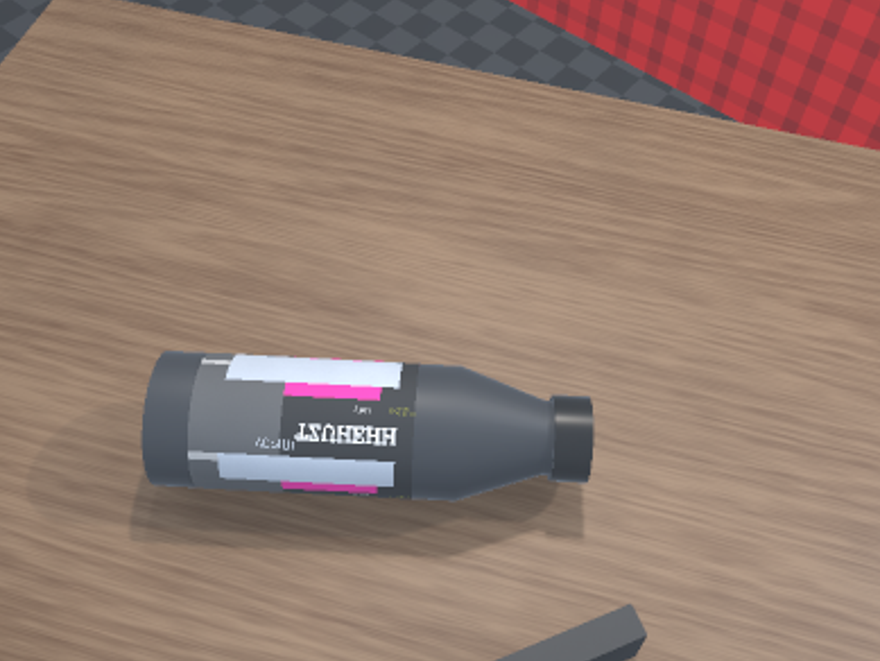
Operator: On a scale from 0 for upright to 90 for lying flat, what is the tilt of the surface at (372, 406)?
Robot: 80 degrees.
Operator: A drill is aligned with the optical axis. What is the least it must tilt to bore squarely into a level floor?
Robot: 34 degrees.
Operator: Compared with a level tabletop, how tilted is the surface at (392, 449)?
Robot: 45 degrees.
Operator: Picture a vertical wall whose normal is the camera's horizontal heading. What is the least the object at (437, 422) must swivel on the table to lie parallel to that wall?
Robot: 3 degrees.
